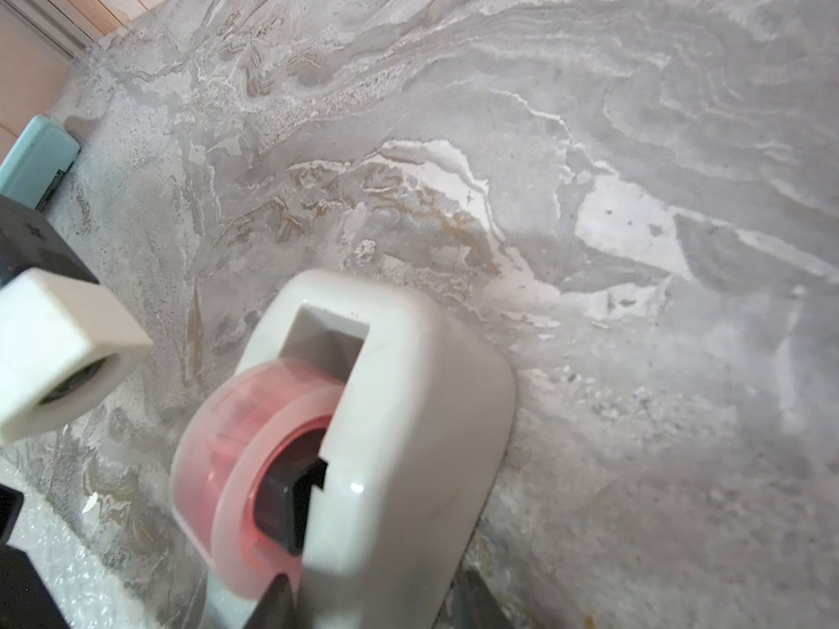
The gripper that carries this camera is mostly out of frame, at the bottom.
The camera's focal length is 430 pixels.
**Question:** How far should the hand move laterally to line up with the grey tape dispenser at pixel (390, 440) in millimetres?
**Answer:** Right by 1 mm

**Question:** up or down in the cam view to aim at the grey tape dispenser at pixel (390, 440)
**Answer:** Up

